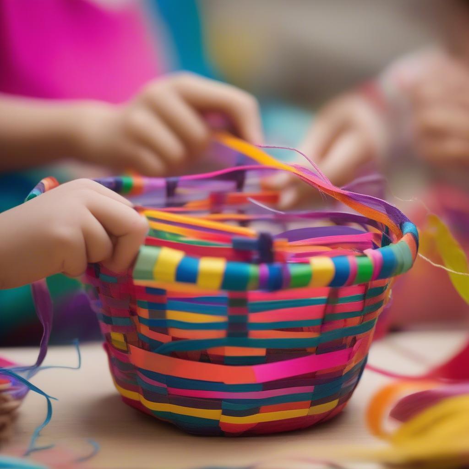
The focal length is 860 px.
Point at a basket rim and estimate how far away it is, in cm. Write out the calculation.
Pixel: (265, 272)
Edges: (26, 199), (414, 258)
Span in pixels = sqrt((414 - 26)**2 + (258 - 199)**2) = 392 px
Physical span ~ 19.2 cm
Distance from the camera = focal length * physical span / span in pixels = 860 * 19.2 / 392 = 42.1 cm
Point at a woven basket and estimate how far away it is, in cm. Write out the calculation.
Pixel: (247, 298)
Edges: (106, 349), (415, 236)
Span in pixels = sqrt((415 - 106)**2 + (349 - 236)**2) = 329 px
Physical span ~ 17.2 cm
Distance from the camera = focal length * physical span / span in pixels = 860 * 17.2 / 329 = 45.0 cm
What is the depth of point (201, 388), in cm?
44.6
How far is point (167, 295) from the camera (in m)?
0.44
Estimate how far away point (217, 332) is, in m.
0.44
